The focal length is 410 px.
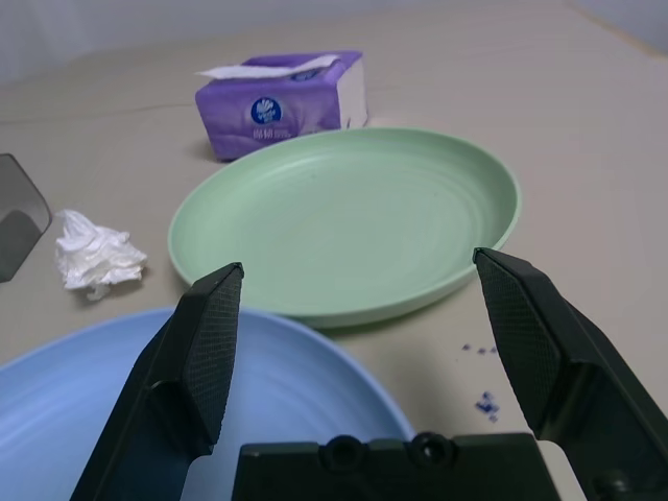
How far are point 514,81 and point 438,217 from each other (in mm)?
276

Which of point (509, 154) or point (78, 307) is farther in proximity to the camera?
point (509, 154)

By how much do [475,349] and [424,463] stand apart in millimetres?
134

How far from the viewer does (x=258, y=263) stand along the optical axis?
232 mm

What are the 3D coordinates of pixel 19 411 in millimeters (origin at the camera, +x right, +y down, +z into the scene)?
(-127, 67, 167)

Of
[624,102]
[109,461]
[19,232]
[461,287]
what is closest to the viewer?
[109,461]

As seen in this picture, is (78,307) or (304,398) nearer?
(304,398)

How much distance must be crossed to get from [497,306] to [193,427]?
80mm

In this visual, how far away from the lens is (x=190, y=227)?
0.808ft

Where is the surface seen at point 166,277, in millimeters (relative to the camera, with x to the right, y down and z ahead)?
(-95, 16, 241)

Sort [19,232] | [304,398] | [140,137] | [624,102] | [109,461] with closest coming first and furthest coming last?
1. [109,461]
2. [304,398]
3. [19,232]
4. [624,102]
5. [140,137]

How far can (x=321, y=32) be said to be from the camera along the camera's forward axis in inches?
29.61

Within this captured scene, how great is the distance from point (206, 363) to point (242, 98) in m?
0.279

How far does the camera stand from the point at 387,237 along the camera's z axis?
0.237 m

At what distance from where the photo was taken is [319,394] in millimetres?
158

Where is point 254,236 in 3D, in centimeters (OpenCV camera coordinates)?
(-4.6, -0.8, 25.4)

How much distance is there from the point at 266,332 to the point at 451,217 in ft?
0.423

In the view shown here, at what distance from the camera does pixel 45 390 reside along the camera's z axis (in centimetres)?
17.3

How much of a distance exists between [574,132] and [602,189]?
0.089m

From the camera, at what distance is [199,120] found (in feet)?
1.484

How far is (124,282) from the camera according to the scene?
0.794 feet

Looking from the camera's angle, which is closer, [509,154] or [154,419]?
[154,419]

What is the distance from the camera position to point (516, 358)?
9.8cm
